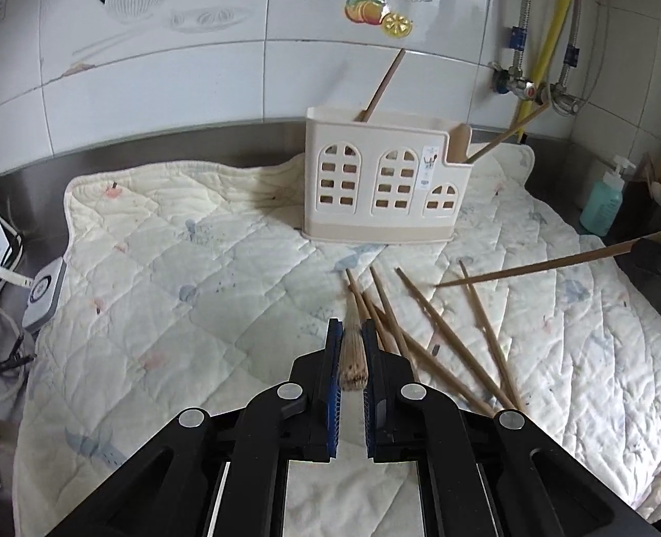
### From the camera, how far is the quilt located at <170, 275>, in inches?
12.3 inches.

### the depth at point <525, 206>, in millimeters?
479 millimeters.

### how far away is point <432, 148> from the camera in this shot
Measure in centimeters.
30.4 centimeters.

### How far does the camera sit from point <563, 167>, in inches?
21.5 inches.

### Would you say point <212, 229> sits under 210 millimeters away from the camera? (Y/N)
N.

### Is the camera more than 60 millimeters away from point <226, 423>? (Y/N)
Y.

